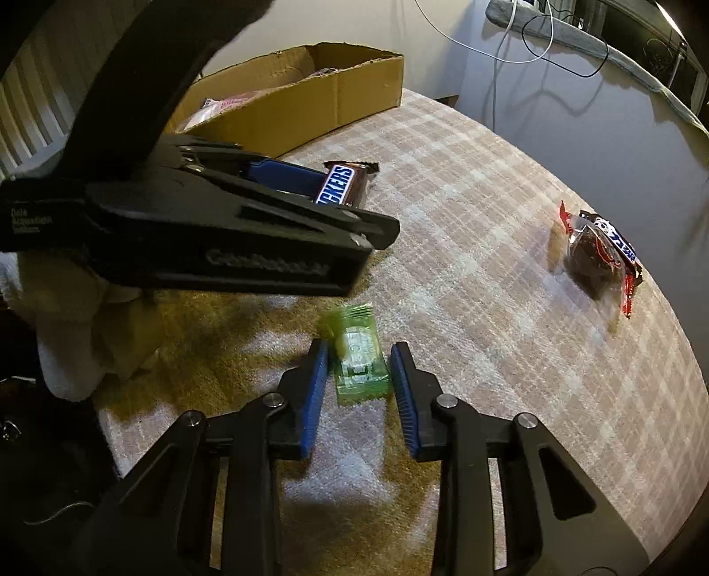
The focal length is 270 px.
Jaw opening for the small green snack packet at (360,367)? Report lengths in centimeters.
~2.0 centimeters.
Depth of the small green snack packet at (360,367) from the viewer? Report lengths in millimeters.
~116 millimeters.
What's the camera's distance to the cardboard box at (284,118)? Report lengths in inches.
~7.2 inches.
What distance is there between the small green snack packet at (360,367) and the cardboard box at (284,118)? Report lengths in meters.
~0.186 meters.
